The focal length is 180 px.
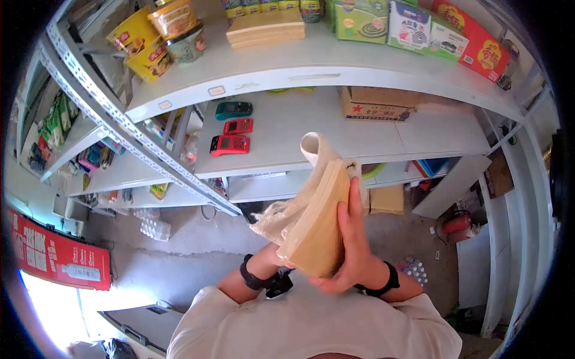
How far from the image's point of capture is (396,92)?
589 mm

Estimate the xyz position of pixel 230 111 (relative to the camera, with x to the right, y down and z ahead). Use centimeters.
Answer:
(-24.6, -29.0, 76.7)

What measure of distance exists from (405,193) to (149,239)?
2395 mm

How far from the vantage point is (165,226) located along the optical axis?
53.63 inches

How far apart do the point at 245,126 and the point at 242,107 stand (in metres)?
0.105

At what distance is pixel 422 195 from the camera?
130.1cm

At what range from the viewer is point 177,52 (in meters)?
0.310

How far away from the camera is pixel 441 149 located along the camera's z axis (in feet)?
2.093

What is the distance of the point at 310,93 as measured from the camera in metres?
0.818

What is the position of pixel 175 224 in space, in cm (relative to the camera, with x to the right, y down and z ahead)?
(-99.7, 43.8, 142.6)

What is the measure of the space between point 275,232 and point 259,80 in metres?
0.291

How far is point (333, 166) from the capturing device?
20.7 cm

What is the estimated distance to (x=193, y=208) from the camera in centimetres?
150.2

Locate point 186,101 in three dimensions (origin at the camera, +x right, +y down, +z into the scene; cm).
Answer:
(-21.8, -16.6, 34.3)

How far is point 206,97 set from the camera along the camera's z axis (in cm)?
34.2
